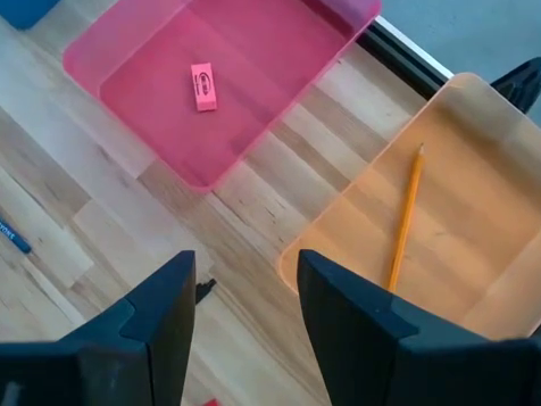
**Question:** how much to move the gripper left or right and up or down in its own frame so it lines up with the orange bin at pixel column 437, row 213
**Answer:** To center the orange bin at pixel column 437, row 213 on the tool axis, the gripper moves 21.4 centimetres right and 8.6 centimetres down.

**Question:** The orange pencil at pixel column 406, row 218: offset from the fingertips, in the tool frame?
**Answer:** Move the gripper 17.9 centimetres right, 8.9 centimetres down and 24.3 centimetres forward.

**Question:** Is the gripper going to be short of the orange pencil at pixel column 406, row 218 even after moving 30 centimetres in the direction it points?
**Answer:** Nope.

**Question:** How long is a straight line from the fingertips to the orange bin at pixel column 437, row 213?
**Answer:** 34.1 centimetres in a straight line.

